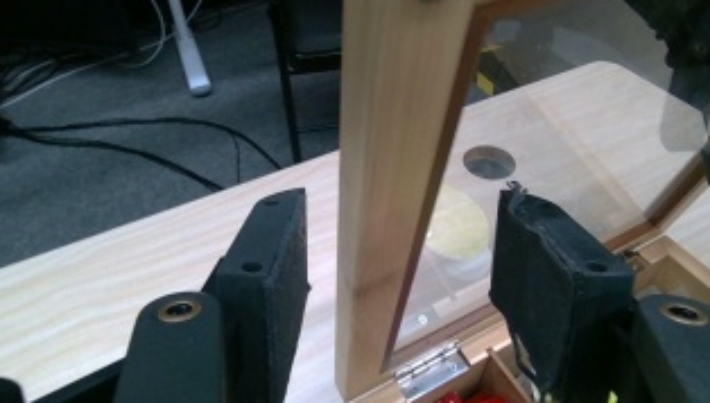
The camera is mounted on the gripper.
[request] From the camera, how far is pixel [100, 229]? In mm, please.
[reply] I'd estimate 1281mm.
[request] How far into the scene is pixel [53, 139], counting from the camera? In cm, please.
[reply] About 154.3cm.
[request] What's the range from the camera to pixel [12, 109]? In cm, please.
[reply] That's 166.0cm.
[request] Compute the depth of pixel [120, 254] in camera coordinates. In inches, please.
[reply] About 16.0in from the camera.
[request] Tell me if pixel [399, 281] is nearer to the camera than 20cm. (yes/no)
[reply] Yes
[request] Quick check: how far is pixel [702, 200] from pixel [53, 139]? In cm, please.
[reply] About 169.3cm, straight-line.
